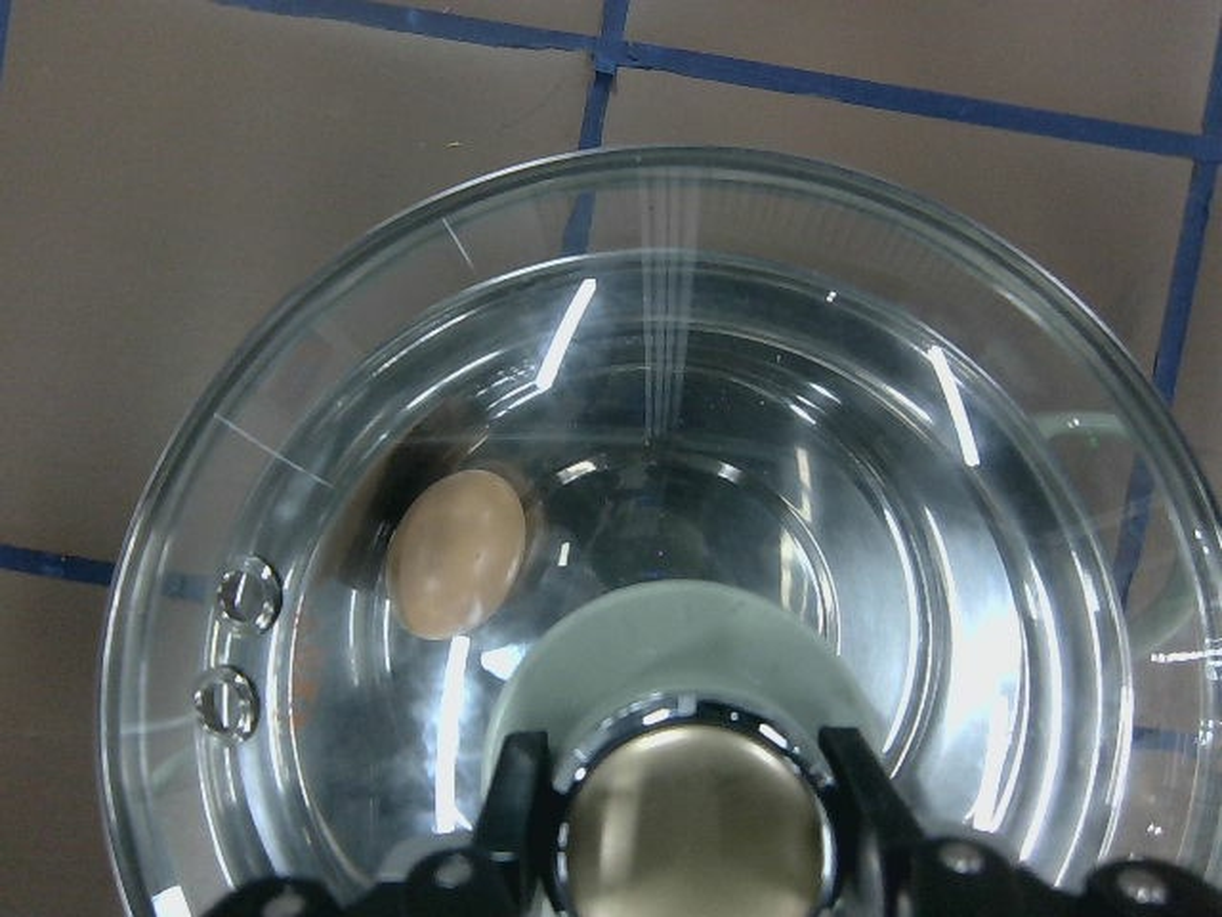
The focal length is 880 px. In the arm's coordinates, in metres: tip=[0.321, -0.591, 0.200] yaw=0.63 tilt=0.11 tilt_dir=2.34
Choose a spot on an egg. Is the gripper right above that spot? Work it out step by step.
Egg: pixel (455, 549)
Where the gripper would land: (682, 784)
Error right in the image ~ -0.060 m
Error up in the image ~ 0.035 m
Image right, in the arm's axes = (cos(yaw), sin(yaw)) = (cos(0.63), sin(0.63)) = (0.808, 0.589)
Image up, in the arm's axes = (-sin(yaw), cos(yaw)) = (-0.589, 0.808)
Move = error right * image right + error up * image up = -0.060 * (0.808, 0.589) + 0.035 * (-0.589, 0.808) = (-0.069, -0.007) m
Goal = tip + move = (0.321, -0.591) + (-0.069, -0.007) = (0.252, -0.598) m
Distance to move = sqrt((-0.069)**2 + (-0.007)**2) = 0.069 m
Lined up (within 0.02 m)? 0.069 >= 0.02, so no
